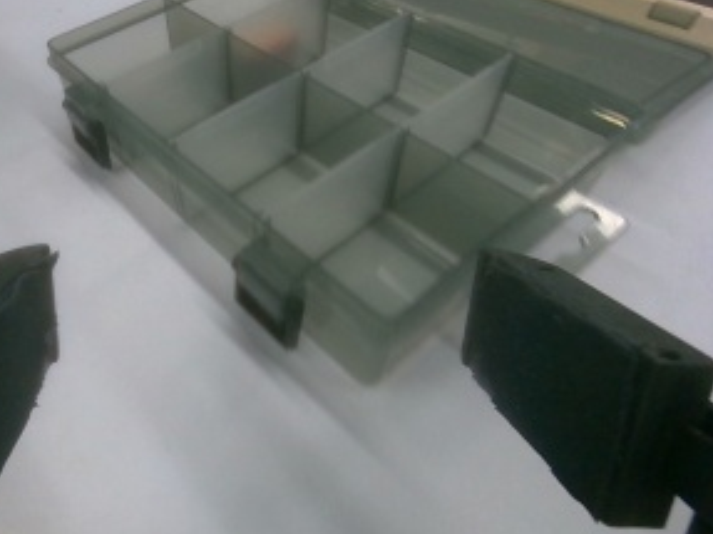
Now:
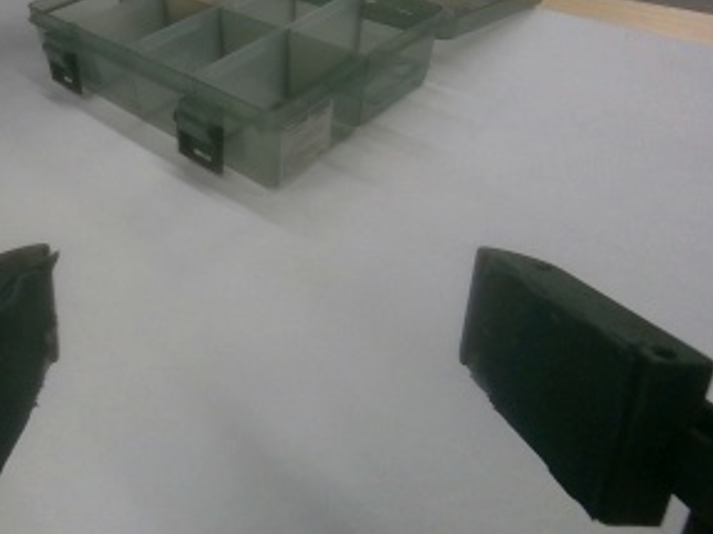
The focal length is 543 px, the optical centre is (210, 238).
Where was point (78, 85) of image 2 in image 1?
[106, 160]
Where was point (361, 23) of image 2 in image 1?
[500, 101]
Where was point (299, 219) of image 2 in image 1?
[404, 443]
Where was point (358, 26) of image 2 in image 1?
[496, 105]
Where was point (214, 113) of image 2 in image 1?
[293, 280]
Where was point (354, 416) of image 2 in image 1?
out of view
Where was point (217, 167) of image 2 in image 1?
[289, 340]
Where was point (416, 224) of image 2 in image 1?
hidden
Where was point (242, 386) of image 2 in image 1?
out of view
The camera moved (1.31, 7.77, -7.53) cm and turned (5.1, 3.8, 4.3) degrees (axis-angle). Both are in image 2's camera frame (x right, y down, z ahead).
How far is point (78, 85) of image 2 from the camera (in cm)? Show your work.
Same point in image 1: (106, 160)
Lens distortion: small
Corrected for the turn = (106, 160) rotated by (-5.1, -3.8, -4.3) degrees = (65, 217)
Shift in y = 217 - 85 = 132 px
Pixels from centre = 217 - 238 = -21 px
Depth = (focal length * move down - pixels from centre * move ahead) / shift = (543 * 7.77 - (-21) * (-7.53)) / 132 = (4219.11 - 158.13) / 132 = 4060.98 / 132 = 30.8 cm
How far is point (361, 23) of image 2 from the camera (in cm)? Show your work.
Same point in image 1: (500, 101)
Lens distortion: small
Corrected for the turn = (500, 101) rotated by (-5.1, -3.8, -4.3) degrees = (442, 136)
Shift in y = 136 - 23 = 113 px
Pixels from centre = 136 - 238 = -102 px
Depth = (focal length * move down - pixels from centre * move ahead) / shift = (543 * 7.77 - (-102) * (-7.53)) / 113 = (4219.11 - 768.06) / 113 = 3451.05 / 113 = 30.5 cm
